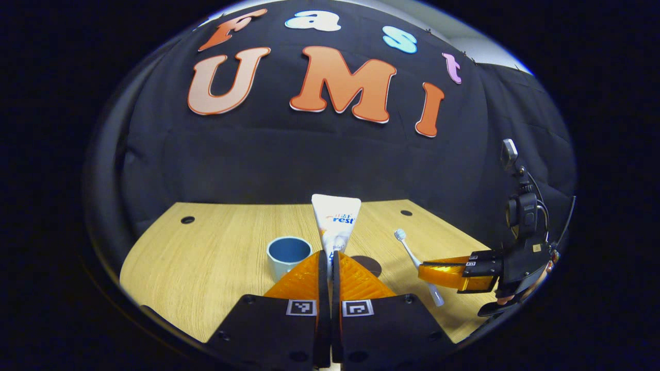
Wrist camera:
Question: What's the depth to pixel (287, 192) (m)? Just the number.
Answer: 0.636

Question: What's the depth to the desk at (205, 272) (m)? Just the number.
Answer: 0.277

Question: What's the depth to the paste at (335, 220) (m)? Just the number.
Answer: 0.153

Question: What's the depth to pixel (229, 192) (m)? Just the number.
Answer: 0.582

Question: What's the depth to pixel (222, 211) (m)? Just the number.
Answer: 0.584

